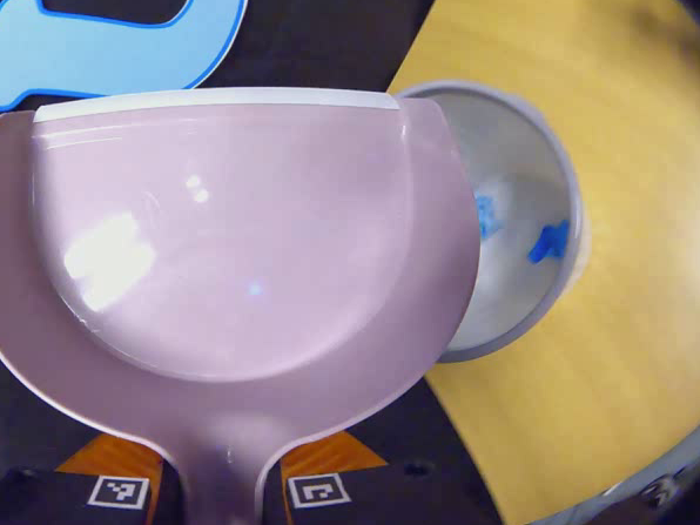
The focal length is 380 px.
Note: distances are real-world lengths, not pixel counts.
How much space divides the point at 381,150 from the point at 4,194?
0.153 meters

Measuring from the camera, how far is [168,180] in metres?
0.125

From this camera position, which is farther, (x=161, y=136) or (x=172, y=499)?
(x=161, y=136)

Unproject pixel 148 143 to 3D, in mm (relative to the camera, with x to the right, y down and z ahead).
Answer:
(-73, -52, 120)

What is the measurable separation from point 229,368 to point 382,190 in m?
0.100

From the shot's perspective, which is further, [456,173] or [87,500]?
[456,173]

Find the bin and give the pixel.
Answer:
(522,224)

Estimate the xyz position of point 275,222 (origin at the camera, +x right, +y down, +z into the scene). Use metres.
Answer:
(-0.028, -0.017, 0.141)

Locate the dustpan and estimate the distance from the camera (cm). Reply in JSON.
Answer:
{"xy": [216, 235], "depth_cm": 13.4}

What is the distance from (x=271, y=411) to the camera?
0.375 feet

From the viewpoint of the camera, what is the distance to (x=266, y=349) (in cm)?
13.6

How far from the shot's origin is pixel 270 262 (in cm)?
14.1

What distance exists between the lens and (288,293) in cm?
14.2

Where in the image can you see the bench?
[592, 213]

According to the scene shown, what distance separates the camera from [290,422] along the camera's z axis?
0.110 metres

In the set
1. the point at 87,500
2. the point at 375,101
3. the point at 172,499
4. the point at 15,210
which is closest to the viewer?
the point at 87,500

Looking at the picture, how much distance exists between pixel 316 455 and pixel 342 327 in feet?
0.194

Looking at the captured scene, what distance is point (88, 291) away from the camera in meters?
0.117

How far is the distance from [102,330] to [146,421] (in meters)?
0.048

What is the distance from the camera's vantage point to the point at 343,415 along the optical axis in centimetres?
11.0
